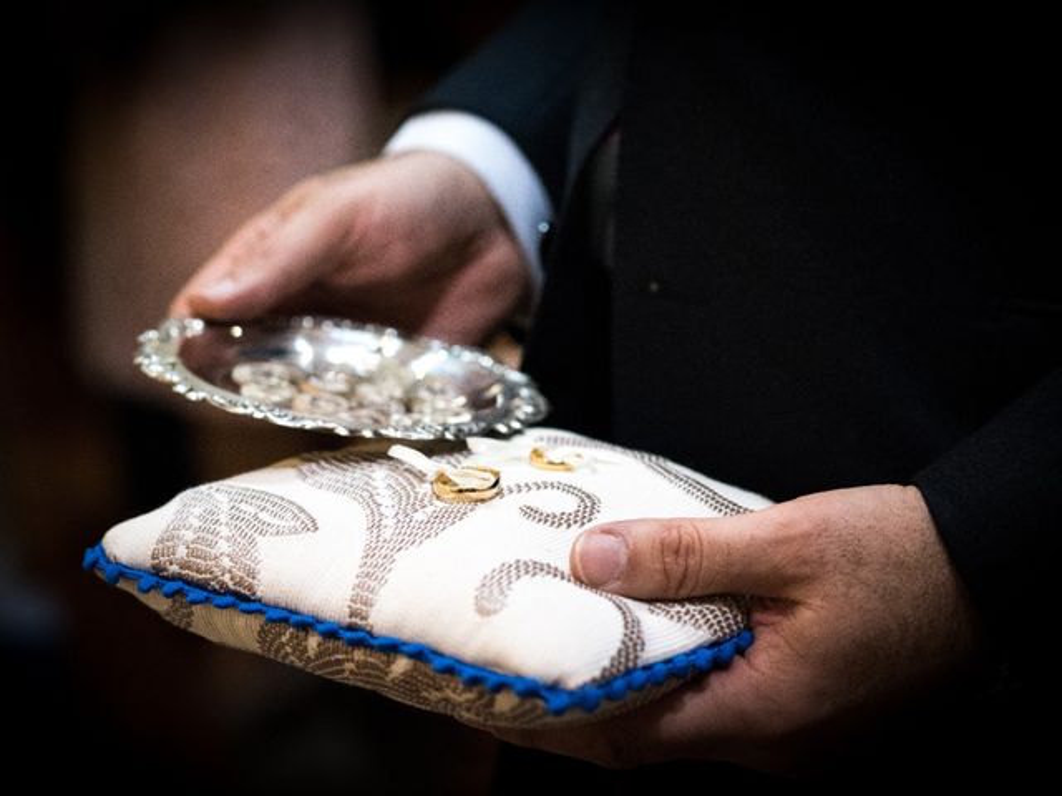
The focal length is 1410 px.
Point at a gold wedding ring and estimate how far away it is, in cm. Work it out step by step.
Location: (467, 485)
Edges: (432, 486), (500, 483)
Span in the image = sqrt((500 - 432)^2 + (486 - 483)^2) = 68 px
Physical span ≈ 1.9 cm
Distance = focal length * physical span / span in the image = 1410 * 1.9 / 68 = 39.4 cm
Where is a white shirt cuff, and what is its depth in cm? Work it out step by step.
Location: (490, 171)
Edges: (428, 111), (545, 232)
Span in the image = sqrt((545 - 428)^2 + (232 - 111)^2) = 168 px
Physical span ≈ 7.1 cm
Distance = focal length * physical span / span in the image = 1410 * 7.1 / 168 = 59.6 cm
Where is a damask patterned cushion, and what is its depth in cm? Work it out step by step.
Location: (433, 579)
Edges: (90, 549), (742, 609)
Span in the image = sqrt((742 - 90)^2 + (609 - 549)^2) = 655 px
Physical span ≈ 17.5 cm
Distance = focal length * physical span / span in the image = 1410 * 17.5 / 655 = 37.7 cm
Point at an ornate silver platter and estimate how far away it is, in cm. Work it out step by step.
Location: (341, 378)
Edges: (138, 352), (546, 405)
Span in the image = sqrt((546 - 138)^2 + (405 - 352)^2) = 411 px
Physical span ≈ 14.6 cm
Distance = focal length * physical span / span in the image = 1410 * 14.6 / 411 = 50.1 cm
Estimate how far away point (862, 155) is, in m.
0.43
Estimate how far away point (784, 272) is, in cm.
45.1
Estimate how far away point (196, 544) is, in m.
0.39
